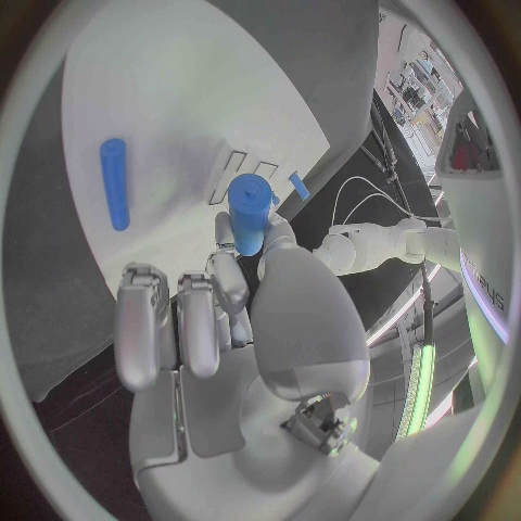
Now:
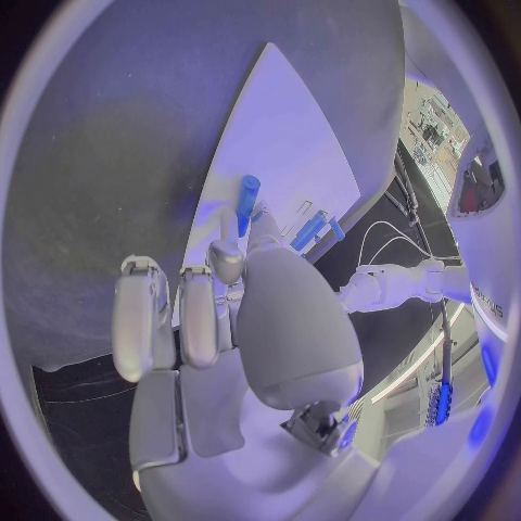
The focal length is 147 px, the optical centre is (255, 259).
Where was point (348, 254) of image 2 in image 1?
[319, 211]
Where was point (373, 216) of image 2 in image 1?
[348, 171]
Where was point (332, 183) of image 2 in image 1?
[282, 129]
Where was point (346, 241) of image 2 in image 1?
[319, 198]
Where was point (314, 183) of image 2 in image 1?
[249, 130]
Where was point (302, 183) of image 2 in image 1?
[226, 132]
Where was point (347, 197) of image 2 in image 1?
[311, 147]
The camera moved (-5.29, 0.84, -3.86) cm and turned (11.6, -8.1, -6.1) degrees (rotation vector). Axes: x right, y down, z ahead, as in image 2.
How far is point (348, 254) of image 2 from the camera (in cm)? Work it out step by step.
Same point in image 1: (319, 211)
Lens distortion: too large to triangulate
Estimated depth ≈ 74.0 cm
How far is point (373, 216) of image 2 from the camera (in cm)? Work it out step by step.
Same point in image 1: (348, 171)
Lens distortion: too large to triangulate
Estimated depth ≈ 60.8 cm
